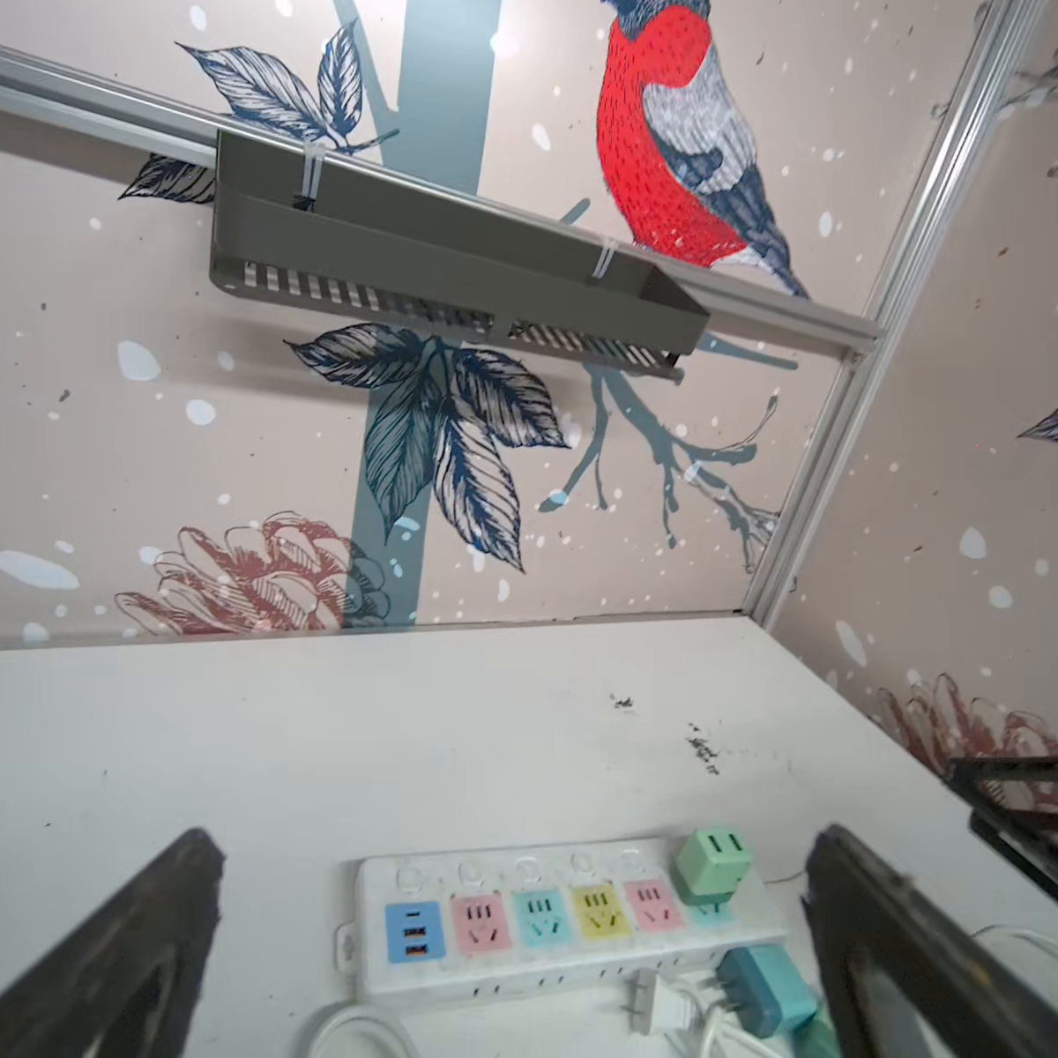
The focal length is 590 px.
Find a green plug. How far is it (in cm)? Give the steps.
Position in the image: (711, 856)
Edges: (686, 901), (731, 833)
Apparent size = √((731 - 686)² + (901 - 833)²) = 82 px
Real size ≈ 5.4 cm
Distance = focal length · real size / apparent size = 590 · 5.4 / 82 = 38.9 cm
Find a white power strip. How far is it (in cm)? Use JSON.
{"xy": [565, 915], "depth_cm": 39.3}
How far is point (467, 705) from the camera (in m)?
0.59
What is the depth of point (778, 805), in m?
0.57
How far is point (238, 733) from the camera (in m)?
0.49
